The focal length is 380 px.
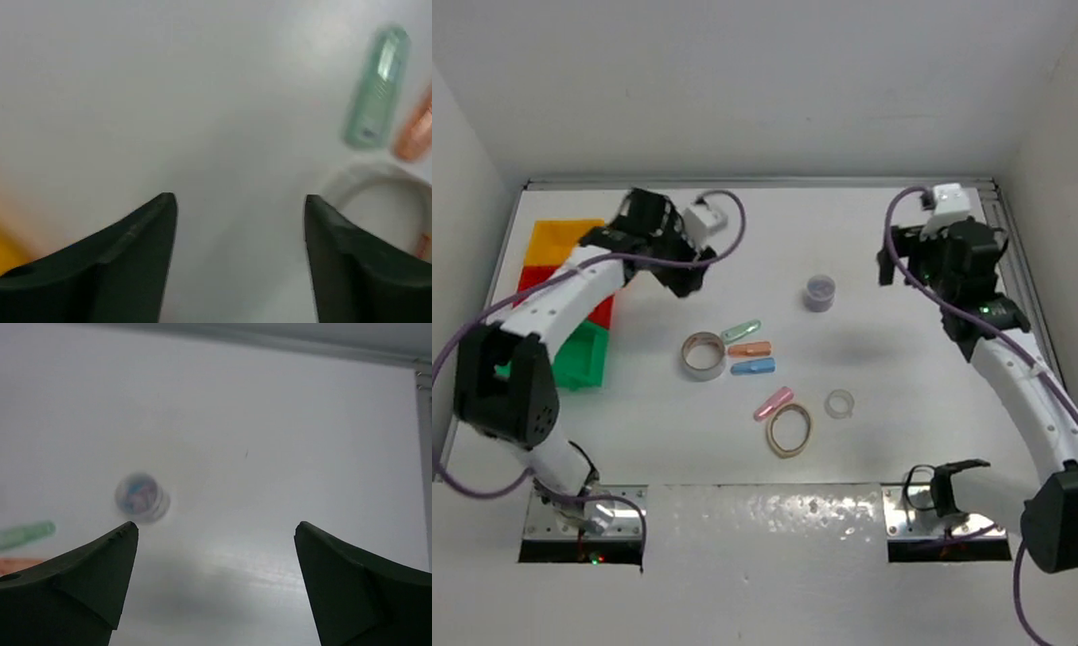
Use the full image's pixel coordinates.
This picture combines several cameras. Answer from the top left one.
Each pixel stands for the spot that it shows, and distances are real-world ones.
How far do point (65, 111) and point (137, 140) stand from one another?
0.200 feet

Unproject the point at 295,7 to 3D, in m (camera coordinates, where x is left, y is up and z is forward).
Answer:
(-0.056, 0.109, 0.262)

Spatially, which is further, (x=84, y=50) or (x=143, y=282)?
(x=84, y=50)

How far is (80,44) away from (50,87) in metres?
0.042

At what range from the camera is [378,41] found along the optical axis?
10.02 inches

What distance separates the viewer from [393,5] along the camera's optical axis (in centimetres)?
25.0

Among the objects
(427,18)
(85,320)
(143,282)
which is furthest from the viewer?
(427,18)

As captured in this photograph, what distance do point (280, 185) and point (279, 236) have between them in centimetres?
4.0

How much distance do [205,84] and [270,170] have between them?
8.0 cm

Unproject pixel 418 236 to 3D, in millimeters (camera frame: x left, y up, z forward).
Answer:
(-152, -57, 272)

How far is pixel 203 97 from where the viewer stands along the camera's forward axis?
0.931 feet

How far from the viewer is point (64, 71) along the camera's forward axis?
0.300 metres

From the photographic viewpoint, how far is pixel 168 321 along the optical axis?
0.320 metres

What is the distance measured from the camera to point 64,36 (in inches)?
11.63

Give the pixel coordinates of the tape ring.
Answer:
(382, 172)

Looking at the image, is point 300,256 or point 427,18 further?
point 300,256

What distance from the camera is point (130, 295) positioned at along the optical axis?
0.100 m

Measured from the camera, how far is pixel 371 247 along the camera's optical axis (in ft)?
0.286
